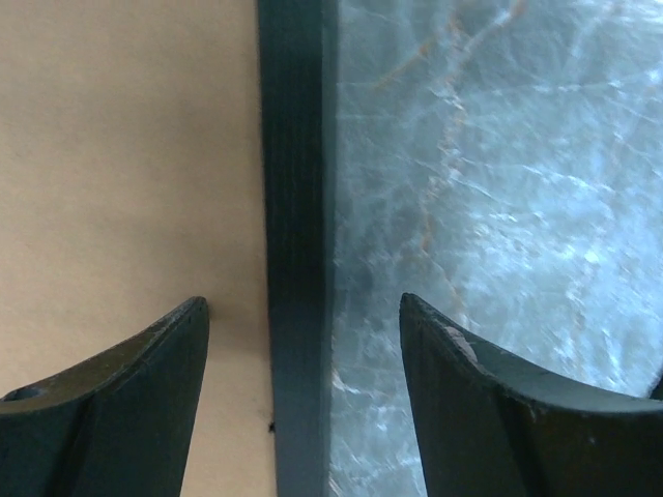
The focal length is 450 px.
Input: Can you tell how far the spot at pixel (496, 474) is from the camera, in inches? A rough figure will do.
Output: It's about 3 inches away.
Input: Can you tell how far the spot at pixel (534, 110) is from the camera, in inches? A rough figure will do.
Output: It's about 5 inches away.
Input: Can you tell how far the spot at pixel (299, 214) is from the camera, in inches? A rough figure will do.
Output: It's about 6 inches away.
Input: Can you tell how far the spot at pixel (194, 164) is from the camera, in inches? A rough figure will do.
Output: It's about 6 inches away.
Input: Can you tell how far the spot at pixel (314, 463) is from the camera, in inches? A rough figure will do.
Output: It's about 8 inches away.
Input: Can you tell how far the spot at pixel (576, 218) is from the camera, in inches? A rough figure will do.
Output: It's about 6 inches away.
